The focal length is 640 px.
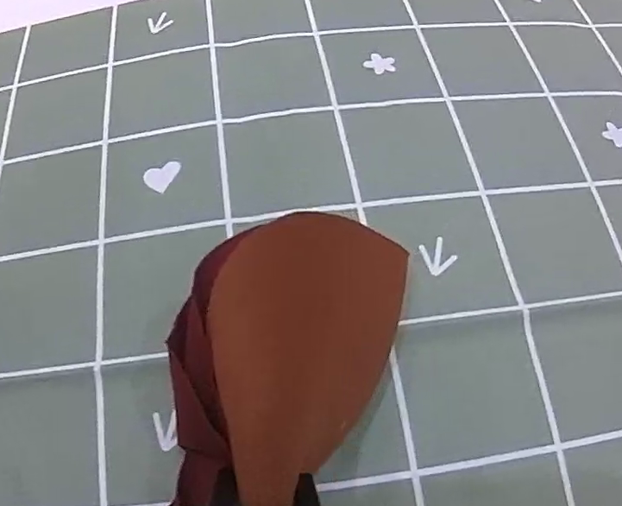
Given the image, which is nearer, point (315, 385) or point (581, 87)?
point (315, 385)

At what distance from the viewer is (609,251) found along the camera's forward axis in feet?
0.736

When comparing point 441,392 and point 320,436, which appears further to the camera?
point 441,392

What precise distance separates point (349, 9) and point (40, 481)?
0.244m

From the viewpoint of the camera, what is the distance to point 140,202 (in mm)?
237

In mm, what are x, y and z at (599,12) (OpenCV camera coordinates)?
(152, -130, 303)

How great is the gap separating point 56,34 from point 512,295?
0.246m

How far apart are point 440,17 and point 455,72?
4.0 cm

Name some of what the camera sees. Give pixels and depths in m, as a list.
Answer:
- cloth (537, 186): 0.239 m

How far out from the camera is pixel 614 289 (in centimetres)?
21.6

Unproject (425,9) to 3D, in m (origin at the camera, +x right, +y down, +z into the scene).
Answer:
(0.056, -0.120, 0.298)

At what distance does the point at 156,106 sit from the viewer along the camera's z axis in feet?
0.865

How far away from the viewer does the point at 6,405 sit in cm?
19.5

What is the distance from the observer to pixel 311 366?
0.131 m

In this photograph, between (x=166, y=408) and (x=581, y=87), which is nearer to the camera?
(x=166, y=408)

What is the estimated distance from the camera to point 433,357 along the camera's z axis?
0.203 metres

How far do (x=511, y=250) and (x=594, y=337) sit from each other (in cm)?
4.3

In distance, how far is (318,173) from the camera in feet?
0.794
